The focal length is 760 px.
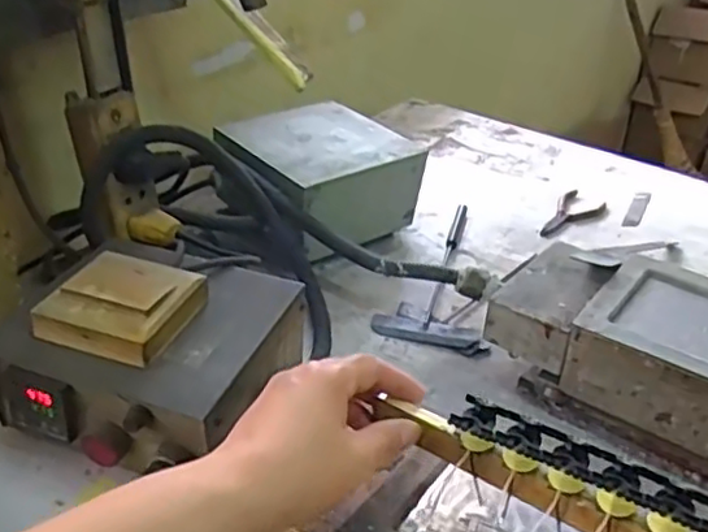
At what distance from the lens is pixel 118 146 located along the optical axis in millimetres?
648

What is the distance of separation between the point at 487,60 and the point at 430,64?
0.639 feet

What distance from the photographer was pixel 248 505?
0.30m

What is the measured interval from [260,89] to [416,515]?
743 mm

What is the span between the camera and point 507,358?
2.190 ft

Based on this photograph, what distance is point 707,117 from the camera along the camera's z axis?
7.657 feet

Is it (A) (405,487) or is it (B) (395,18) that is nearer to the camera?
(A) (405,487)

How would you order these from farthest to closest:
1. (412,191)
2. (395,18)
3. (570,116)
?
(570,116) > (395,18) > (412,191)

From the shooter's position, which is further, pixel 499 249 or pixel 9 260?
pixel 499 249

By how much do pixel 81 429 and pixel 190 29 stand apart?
1.876 ft

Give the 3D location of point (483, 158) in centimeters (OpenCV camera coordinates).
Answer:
(17.7, -14.7, 103.4)

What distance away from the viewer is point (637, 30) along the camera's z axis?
2.17 meters

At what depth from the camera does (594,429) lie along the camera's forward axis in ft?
2.01

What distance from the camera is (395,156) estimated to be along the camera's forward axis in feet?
2.58

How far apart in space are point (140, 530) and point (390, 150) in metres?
0.58

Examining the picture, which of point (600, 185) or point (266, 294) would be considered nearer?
point (266, 294)

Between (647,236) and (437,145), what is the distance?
32.0 centimetres

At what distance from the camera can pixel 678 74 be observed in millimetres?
2359

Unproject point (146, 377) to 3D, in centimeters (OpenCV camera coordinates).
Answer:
(-13.5, 7.2, 49.0)

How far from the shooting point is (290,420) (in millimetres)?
335

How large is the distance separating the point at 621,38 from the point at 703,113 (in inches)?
17.54

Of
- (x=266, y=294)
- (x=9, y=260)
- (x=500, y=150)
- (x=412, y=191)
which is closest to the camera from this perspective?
(x=266, y=294)

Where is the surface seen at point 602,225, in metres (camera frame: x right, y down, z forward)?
(0.289, -0.047, 0.885)
